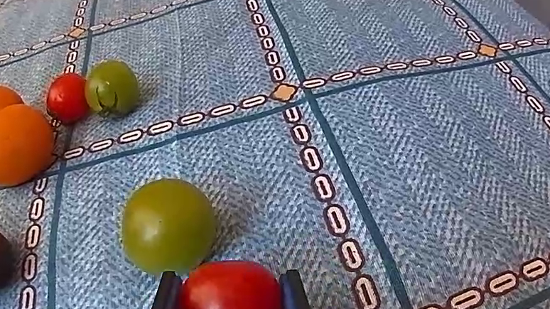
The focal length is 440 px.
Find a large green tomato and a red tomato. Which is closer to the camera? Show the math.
Large green tomato: at (169, 218), depth ~ 14.0 cm
Red tomato: at (228, 301), depth ~ 10.3 cm
Depths: 10.3 < 14.0
Answer: red tomato
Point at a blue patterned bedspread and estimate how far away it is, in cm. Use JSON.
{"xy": [382, 128], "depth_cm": 18.3}
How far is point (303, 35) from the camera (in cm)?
24.4
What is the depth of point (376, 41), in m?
0.23
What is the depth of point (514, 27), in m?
0.23
